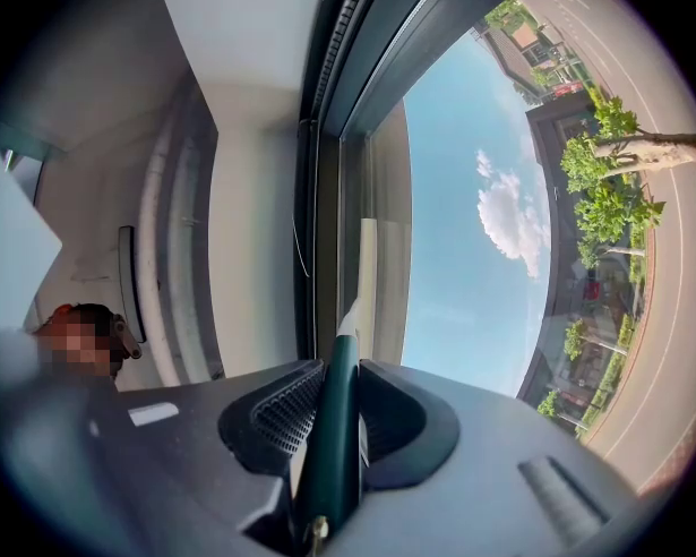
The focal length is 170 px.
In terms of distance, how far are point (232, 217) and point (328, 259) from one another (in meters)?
0.30

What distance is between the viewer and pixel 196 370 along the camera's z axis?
57.0 centimetres

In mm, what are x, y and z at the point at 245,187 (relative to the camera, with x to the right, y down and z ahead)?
(-289, -259, 409)

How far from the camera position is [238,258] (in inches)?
16.82

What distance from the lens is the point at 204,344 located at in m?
0.59

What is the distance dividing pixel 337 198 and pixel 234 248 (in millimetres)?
311

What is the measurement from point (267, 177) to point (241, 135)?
176mm

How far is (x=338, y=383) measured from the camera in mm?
93

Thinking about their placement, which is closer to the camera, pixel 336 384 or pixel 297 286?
pixel 336 384

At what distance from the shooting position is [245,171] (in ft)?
1.32

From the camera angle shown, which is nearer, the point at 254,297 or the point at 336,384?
the point at 336,384

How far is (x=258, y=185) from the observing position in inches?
16.56

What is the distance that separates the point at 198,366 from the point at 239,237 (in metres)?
0.66

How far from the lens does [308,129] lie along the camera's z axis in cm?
34.3

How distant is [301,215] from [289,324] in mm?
311

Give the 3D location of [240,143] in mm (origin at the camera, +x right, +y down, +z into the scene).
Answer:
(-317, -406, 382)

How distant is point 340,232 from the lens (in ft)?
1.41

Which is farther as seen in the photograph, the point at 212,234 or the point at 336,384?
the point at 212,234

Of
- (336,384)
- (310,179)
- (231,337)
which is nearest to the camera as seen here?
(336,384)

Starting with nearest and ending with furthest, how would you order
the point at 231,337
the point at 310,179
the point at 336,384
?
the point at 336,384, the point at 310,179, the point at 231,337

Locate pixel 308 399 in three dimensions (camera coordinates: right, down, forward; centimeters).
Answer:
(-2.1, 6.5, 8.0)

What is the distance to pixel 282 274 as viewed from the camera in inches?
18.47

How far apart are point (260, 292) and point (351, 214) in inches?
12.95
